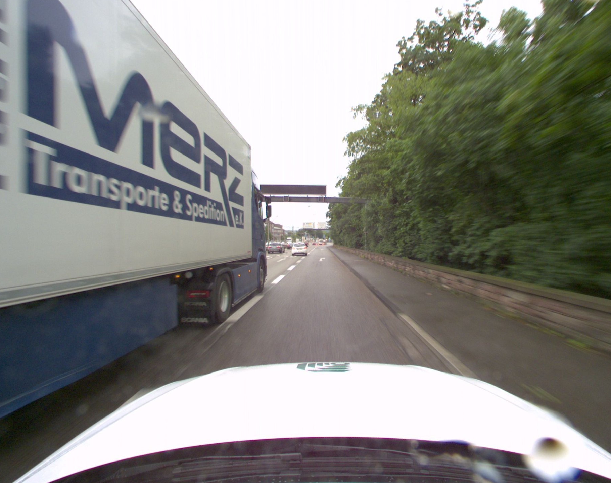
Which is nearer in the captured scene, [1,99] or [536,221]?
[1,99]

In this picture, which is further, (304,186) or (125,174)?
(304,186)

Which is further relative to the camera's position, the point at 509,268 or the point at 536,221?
the point at 509,268

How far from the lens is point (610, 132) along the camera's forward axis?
205 inches

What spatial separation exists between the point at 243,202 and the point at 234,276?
5.81ft

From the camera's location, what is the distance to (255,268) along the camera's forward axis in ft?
31.0

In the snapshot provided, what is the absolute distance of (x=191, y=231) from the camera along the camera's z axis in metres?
4.89

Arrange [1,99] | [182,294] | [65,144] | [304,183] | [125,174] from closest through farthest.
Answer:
1. [1,99]
2. [65,144]
3. [125,174]
4. [182,294]
5. [304,183]

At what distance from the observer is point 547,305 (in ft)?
16.4

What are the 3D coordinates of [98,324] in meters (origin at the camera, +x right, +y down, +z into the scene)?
(-1.70, 0.68, 2.76)

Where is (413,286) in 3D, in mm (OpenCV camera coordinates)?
(3444, 1401, 10280)

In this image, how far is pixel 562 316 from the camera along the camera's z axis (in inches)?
184

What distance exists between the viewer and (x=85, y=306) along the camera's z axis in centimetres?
270

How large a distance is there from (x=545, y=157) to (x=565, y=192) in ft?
3.61

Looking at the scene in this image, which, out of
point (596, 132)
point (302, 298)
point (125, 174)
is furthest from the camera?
point (302, 298)

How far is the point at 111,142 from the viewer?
3.10 metres

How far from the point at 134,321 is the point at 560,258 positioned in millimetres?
6448

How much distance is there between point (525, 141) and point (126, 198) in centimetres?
659

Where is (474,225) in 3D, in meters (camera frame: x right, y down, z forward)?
(4.60, -0.43, 8.64)

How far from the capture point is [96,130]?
2.87m

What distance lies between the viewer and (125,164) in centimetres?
333

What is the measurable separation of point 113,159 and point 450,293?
8.28 m

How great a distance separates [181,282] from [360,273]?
10447 mm
